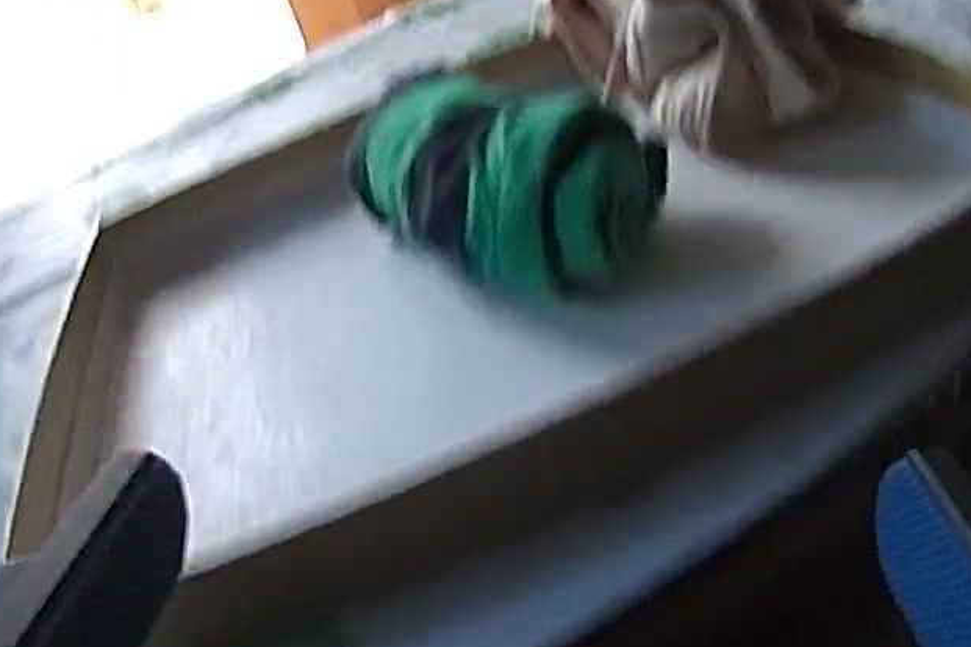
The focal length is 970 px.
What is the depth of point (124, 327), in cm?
36.5
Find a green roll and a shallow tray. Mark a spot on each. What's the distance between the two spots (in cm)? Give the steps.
Green roll: pixel (540, 194), depth: about 28.2 cm
Shallow tray: pixel (358, 413), depth: about 27.8 cm
Gap in the image plane: about 8.4 cm
Depth gap = 28.2 - 27.8 = 0.4 cm
Straight-line distance = sqrt(gap in the image plane^2 + depth gap^2) = sqrt(8.4^2 + 0.4^2) = 8.4 cm
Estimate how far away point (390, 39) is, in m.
0.630
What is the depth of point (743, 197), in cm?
31.5
